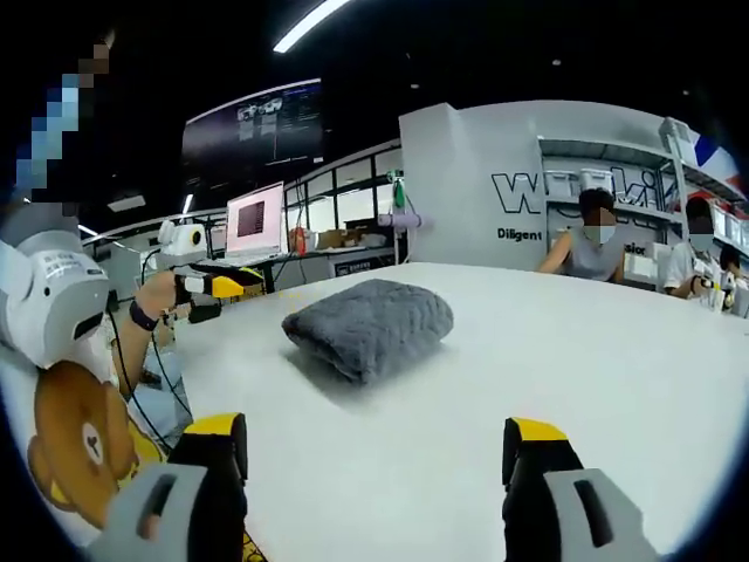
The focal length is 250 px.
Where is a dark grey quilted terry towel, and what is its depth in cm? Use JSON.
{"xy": [376, 327], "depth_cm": 27.9}
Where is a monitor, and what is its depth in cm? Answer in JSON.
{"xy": [253, 213], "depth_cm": 80.1}
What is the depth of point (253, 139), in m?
0.66
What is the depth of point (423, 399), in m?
0.25
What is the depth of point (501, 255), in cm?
271.5
